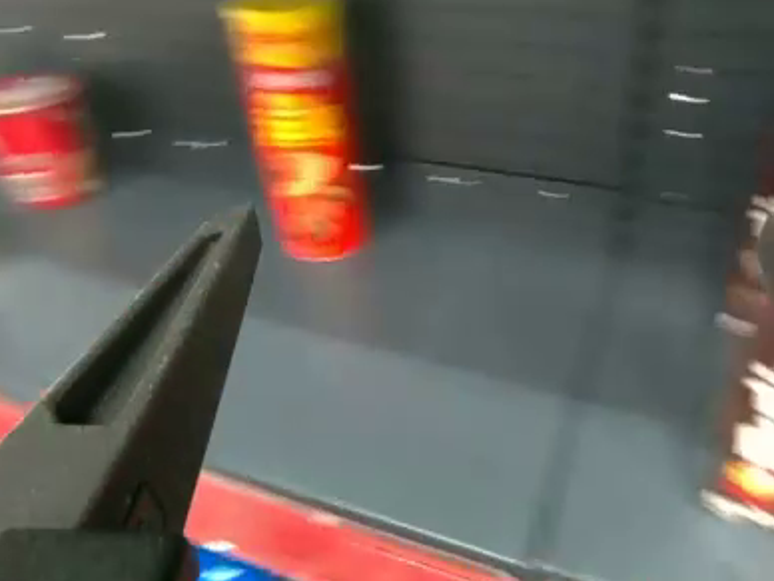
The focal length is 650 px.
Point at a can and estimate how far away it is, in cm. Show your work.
Position in the image: (28, 128)
Edge pixels: (6, 81), (36, 207)
Span in the image = √((36 - 6)² + (207 - 81)²) = 130 px
Actual span ≈ 11.6 cm
Distance = focal length · actual span / span in the image = 650 · 11.6 / 130 = 58.0 cm
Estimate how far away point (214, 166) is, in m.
0.64
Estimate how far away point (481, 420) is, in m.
0.40
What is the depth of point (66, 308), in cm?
48.8
